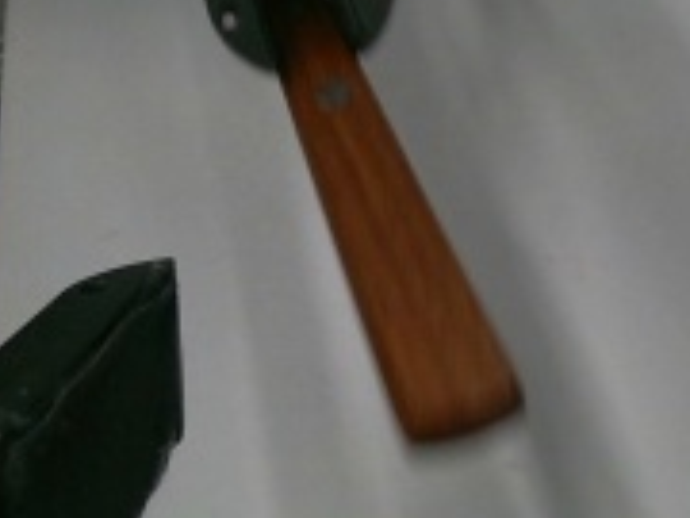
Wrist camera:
**Question:** Would you say the surface at column 396, row 466 sits under 74 millimetres away from the camera?
**Answer:** nope

**Question:** Would you say the surface at column 519, row 220 sits under 400 millimetres away from the camera?
**Answer:** yep

**Question:** Would you say the handle near column 392, row 235 sits under 80 millimetres away from the camera?
**Answer:** nope

**Question:** Would you say the surface at column 477, row 423 sits under 70 millimetres away from the camera?
**Answer:** nope

